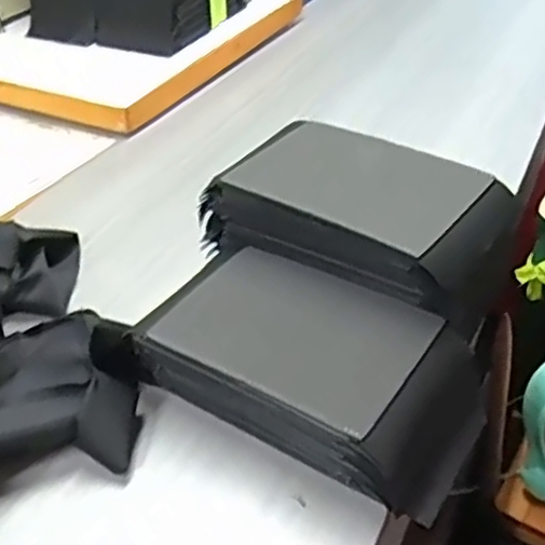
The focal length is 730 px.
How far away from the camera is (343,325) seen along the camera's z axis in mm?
641

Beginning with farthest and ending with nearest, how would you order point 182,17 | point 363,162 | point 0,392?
point 182,17
point 363,162
point 0,392

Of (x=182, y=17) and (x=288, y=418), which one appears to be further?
(x=182, y=17)

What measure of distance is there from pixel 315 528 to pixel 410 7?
1.073m

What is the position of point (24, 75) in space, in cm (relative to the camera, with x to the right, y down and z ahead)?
(-44.6, -35.6, 130.7)

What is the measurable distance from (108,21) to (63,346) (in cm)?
77.9

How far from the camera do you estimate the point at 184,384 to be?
66.5cm

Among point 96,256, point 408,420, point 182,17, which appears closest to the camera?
point 408,420

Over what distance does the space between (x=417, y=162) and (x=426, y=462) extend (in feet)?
0.945

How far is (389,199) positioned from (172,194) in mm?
397

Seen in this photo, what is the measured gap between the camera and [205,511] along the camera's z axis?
2.127 feet

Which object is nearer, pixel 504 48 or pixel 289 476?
pixel 289 476

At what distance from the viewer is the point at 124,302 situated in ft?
2.429

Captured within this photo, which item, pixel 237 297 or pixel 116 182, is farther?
pixel 116 182

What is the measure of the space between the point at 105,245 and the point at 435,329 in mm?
442

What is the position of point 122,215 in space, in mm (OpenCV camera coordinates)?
(-195, -75, 952)

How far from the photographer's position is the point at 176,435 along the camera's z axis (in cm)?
66.7

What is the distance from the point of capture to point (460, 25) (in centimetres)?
131.4

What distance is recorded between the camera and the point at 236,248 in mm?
747

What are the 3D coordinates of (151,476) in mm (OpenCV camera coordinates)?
(-104, 175, 646)

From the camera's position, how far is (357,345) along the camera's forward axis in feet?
2.030

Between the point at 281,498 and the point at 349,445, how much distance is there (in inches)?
4.93

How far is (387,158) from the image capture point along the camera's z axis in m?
0.725
